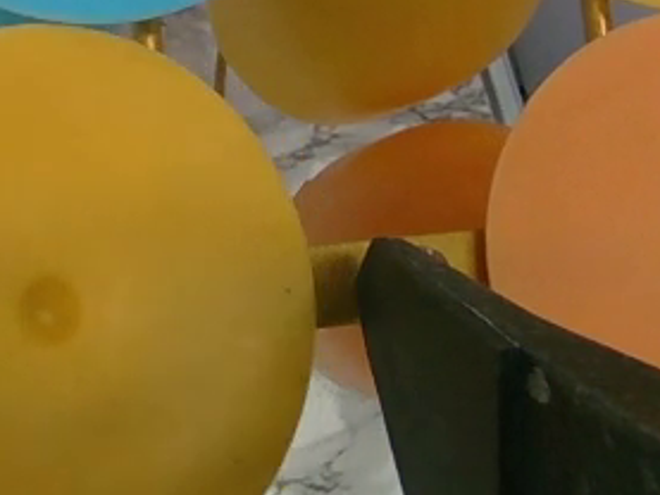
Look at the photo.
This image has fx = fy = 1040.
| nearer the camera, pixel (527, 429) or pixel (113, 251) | Pixel (527, 429) |
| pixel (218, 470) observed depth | 139 mm |
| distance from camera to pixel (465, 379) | 116 mm |
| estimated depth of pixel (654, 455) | 82 mm |
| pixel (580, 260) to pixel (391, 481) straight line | 369 mm |
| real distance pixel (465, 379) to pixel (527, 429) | 15 mm |
